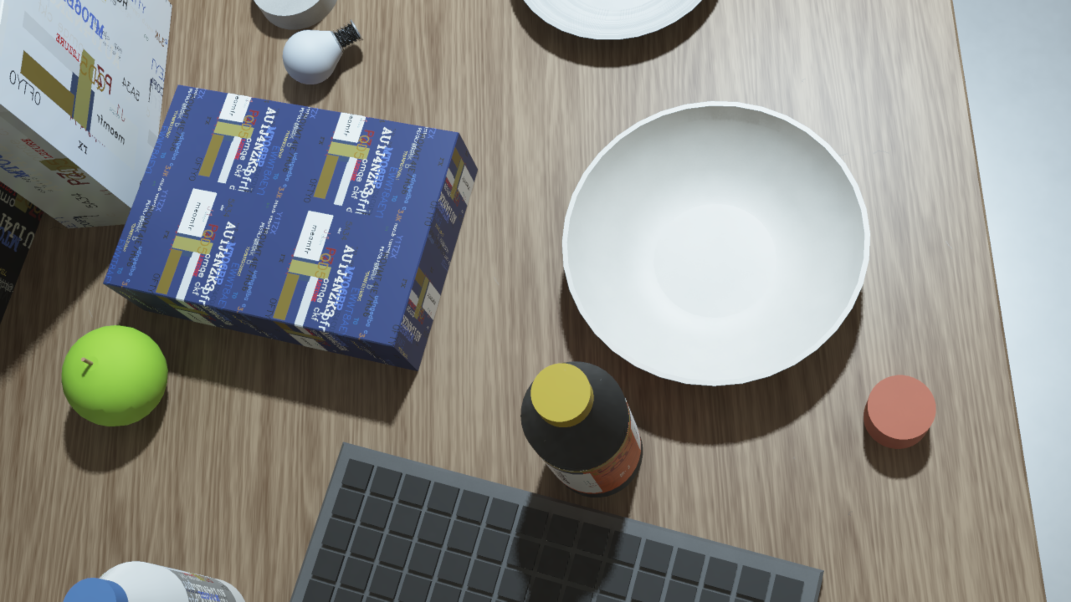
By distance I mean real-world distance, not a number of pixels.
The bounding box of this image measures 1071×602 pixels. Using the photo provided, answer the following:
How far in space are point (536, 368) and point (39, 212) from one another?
381mm

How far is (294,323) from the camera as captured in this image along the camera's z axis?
0.73 meters

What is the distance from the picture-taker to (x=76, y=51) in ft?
2.49

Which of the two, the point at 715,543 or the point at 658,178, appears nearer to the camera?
the point at 715,543

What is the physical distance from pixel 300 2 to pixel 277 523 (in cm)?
36.7

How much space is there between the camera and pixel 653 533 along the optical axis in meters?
0.70

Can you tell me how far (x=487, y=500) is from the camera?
2.371 feet

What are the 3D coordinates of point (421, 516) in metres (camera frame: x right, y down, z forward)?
(-0.069, 0.131, 0.729)

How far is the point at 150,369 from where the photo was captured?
0.76 metres

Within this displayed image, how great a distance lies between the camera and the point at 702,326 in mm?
747

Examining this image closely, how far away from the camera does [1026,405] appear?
1.29 metres

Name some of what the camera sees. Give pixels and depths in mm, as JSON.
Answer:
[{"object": "box", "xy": [296, 224], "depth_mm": 756}, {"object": "bowl", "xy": [715, 243], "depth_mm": 763}]

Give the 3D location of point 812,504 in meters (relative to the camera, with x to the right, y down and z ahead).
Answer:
(0.163, 0.120, 0.706)

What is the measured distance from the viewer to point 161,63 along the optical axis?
2.865 ft

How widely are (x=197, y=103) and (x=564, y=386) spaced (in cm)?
35.6

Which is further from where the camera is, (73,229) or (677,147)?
(73,229)

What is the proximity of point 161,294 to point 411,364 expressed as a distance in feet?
0.54

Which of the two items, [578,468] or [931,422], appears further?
[931,422]
